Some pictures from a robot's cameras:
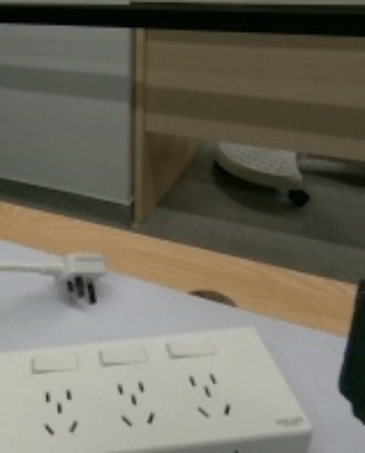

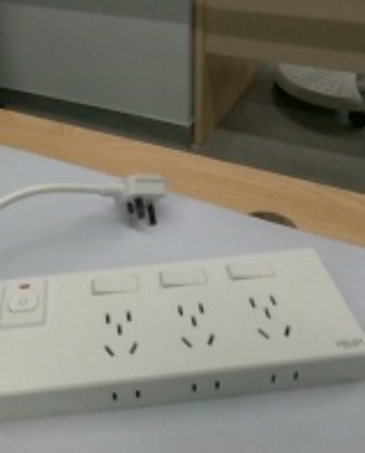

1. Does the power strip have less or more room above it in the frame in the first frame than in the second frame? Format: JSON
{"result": "more"}
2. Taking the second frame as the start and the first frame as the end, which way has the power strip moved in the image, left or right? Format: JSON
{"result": "left"}
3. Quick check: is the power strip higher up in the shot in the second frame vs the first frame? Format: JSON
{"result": "yes"}
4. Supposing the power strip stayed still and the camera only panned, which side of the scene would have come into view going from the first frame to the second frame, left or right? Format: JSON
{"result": "left"}
